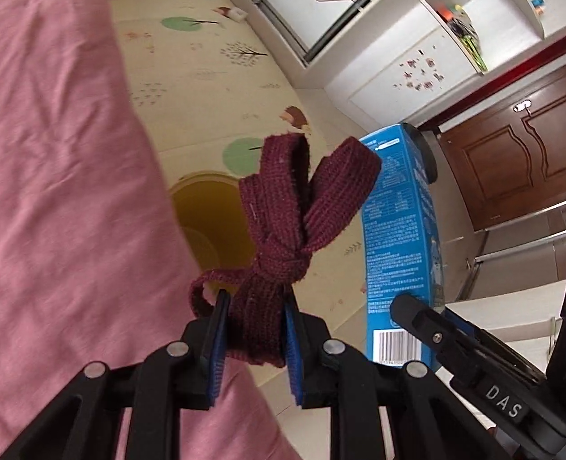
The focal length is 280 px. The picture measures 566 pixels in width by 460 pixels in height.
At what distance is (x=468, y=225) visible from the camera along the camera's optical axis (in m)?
2.060

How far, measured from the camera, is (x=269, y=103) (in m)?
1.064

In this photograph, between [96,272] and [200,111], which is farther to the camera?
[200,111]

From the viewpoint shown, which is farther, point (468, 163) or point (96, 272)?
point (468, 163)

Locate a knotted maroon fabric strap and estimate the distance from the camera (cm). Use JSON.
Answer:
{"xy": [291, 215], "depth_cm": 9.7}

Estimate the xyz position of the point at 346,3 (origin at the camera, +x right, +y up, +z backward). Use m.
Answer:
(0.292, 0.930, -0.832)

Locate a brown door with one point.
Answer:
[533,152]

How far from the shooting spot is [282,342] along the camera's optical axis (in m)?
0.103

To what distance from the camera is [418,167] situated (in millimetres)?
185

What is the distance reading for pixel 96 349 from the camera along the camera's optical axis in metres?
0.158

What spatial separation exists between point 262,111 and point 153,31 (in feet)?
2.020

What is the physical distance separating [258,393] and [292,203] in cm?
22.4

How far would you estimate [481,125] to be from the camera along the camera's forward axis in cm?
172.9

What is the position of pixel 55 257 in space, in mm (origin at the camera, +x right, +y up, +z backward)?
(-175, -22, -159)

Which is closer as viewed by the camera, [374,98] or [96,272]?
[96,272]

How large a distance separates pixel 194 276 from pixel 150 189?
9.0 centimetres

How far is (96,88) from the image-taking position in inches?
8.34

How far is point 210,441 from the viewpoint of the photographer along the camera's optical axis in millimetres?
181

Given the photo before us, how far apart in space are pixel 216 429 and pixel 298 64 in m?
1.324

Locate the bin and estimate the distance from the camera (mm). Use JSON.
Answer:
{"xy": [206, 220], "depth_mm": 700}
